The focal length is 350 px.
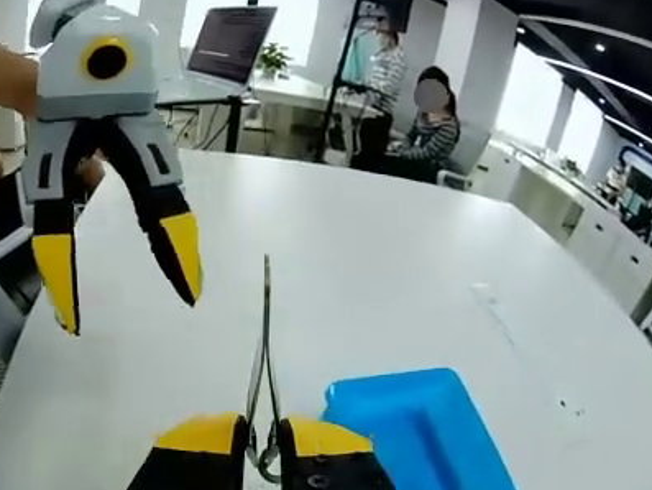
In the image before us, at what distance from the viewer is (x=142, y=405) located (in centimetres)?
21.4

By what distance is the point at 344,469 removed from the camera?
0.075m

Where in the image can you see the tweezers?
(265, 351)

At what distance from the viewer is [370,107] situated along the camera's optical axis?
7.417ft

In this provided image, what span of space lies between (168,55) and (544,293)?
14.516ft

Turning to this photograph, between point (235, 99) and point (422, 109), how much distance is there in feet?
5.398

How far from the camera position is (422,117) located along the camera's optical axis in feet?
6.880

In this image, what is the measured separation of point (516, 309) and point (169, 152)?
1.739 ft

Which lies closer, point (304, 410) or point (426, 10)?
point (304, 410)

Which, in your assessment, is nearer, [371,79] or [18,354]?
[18,354]

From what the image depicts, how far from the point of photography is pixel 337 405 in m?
0.216

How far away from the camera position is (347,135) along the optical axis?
2382 millimetres

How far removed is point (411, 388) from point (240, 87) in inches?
30.00

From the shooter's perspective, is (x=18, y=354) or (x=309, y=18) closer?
(x=18, y=354)

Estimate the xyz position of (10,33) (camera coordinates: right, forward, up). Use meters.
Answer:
(-3.824, 2.399, 2.870)

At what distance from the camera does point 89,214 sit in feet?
1.306

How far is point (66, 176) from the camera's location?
14.6 centimetres

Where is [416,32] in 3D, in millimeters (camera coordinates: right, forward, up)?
(1356, 4025, 2889)
